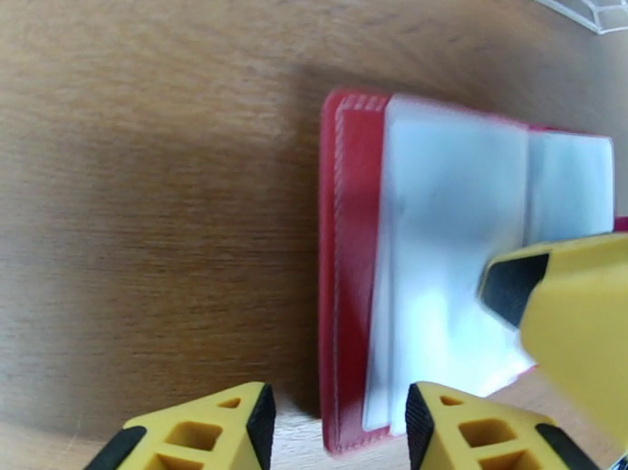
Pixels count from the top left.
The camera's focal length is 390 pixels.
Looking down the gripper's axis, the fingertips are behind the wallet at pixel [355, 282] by 0.02 m.
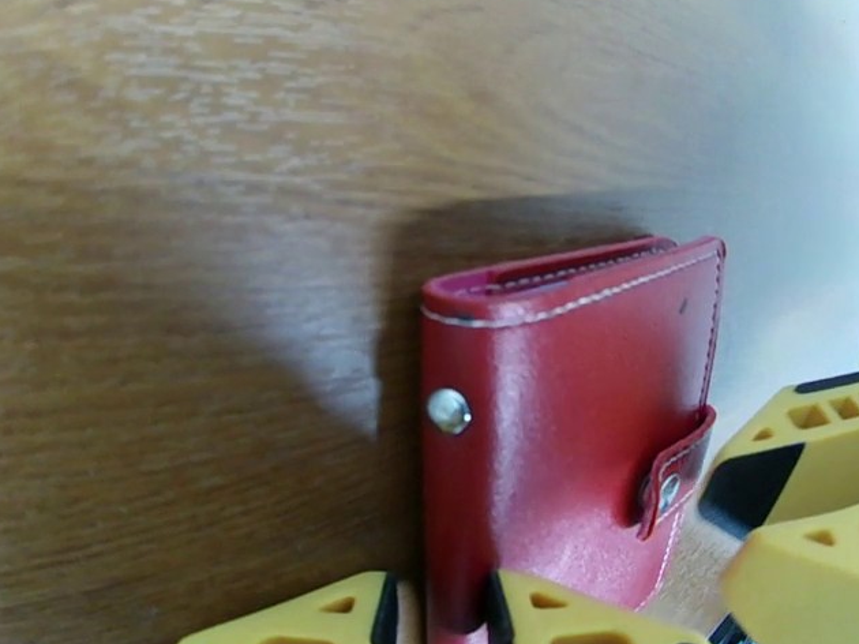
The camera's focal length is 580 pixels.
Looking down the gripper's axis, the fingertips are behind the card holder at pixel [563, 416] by 0.01 m.
